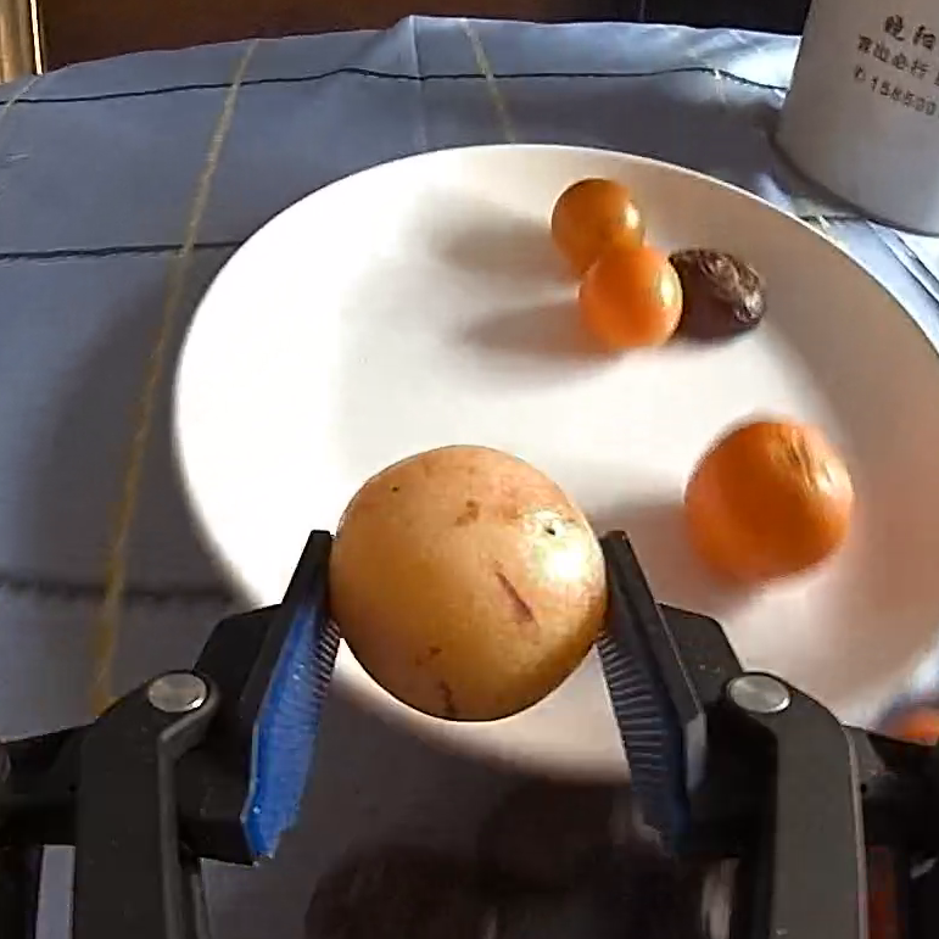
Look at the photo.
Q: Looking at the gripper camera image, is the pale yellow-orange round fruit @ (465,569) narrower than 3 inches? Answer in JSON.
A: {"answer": true}
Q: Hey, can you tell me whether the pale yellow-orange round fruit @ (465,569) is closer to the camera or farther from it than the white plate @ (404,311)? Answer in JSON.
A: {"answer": "closer"}
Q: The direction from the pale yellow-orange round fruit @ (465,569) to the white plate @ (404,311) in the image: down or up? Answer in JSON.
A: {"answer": "up"}
